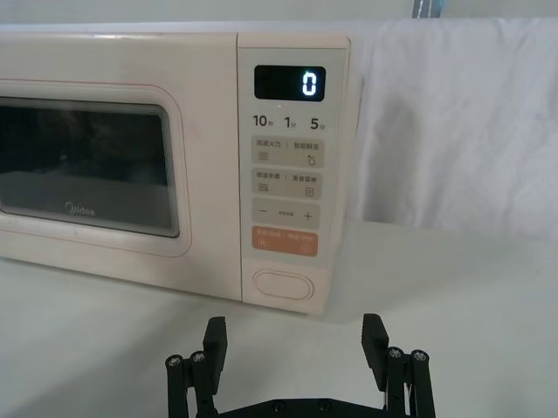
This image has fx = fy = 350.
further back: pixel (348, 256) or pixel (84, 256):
pixel (348, 256)
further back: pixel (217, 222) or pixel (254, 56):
pixel (217, 222)
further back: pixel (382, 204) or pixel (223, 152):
pixel (382, 204)
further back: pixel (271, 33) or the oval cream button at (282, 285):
the oval cream button at (282, 285)
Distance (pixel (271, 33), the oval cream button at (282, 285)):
21.0cm
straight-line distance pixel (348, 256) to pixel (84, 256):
31.2cm
